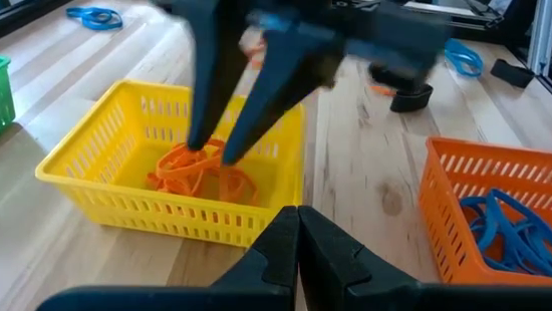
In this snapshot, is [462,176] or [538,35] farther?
[538,35]

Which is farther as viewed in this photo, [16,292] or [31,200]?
[31,200]

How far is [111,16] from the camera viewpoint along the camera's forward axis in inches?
18.99

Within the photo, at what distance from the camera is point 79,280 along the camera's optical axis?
0.192m

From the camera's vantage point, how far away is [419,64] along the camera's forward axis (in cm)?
13.8

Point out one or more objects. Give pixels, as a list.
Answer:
- orange rubber bands [193, 173]

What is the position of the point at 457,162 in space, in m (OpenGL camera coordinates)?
(0.138, -0.005, -0.249)

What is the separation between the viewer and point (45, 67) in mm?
368

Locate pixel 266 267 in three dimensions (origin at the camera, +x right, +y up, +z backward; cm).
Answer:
(-0.2, -2.2, -6.4)

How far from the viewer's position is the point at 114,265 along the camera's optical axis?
0.662ft

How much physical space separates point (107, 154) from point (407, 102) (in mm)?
306

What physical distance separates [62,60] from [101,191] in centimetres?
29.1

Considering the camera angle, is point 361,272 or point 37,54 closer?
point 361,272

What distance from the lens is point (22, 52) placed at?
1.272 ft

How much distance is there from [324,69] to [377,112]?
21.4 centimetres

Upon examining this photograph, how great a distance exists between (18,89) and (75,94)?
0.193ft

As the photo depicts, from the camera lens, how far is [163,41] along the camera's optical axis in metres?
0.446

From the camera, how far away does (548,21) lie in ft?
1.607
